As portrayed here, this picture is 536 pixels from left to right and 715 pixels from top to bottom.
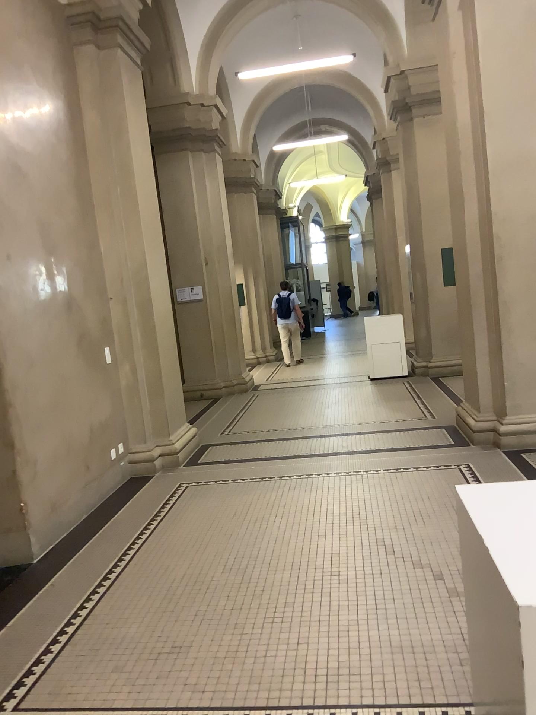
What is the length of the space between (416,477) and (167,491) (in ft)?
6.61

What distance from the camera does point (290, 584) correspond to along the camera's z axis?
3152 millimetres

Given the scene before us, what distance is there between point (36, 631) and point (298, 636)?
1.33 meters

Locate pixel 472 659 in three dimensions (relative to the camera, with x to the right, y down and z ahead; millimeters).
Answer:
(525, 792, 1520)

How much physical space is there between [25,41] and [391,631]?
4.52 m

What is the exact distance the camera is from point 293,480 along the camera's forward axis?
4867mm

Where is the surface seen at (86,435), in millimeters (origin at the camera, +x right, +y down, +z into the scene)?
(-1460, 697, 4812)

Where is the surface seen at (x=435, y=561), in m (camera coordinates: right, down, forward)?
(0.91, 1.14, 3.21)

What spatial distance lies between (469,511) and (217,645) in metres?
1.73

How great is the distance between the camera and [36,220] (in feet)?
14.1

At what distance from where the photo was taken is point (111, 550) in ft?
12.7

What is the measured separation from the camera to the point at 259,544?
146 inches

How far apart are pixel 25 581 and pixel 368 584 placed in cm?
204

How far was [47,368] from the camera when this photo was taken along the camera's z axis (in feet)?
14.0

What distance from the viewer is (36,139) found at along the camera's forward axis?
444cm

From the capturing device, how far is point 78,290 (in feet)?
16.2

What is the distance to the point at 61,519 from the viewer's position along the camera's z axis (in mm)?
4305
